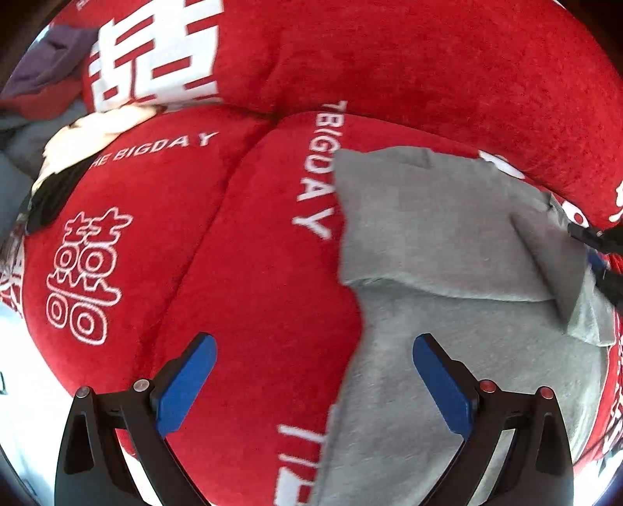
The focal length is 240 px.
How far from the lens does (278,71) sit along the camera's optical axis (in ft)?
0.757

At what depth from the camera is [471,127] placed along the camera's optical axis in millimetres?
219

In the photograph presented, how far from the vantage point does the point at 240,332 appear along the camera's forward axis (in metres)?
0.182

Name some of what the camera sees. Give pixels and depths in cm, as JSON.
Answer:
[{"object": "grey garment", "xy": [447, 233], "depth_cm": 18.5}, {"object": "red plush cover", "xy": [253, 272], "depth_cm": 20.4}]

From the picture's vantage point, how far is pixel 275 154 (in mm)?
272

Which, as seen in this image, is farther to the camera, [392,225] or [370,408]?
[392,225]

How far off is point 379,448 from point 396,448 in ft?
0.046

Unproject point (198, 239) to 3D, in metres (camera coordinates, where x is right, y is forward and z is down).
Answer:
(-0.125, 0.241, -0.026)

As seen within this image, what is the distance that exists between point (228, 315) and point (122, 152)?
35.8 cm

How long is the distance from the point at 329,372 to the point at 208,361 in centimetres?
9.4

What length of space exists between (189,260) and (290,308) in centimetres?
12.9

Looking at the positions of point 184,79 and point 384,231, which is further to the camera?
point 184,79

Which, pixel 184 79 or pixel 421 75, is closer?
pixel 421 75

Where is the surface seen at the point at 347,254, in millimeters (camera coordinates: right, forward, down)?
(25, 170, -7)

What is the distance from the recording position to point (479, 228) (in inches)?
7.44

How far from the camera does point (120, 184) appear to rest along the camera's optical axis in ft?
0.825

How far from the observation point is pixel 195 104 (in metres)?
0.309

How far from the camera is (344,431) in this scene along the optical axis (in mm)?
137
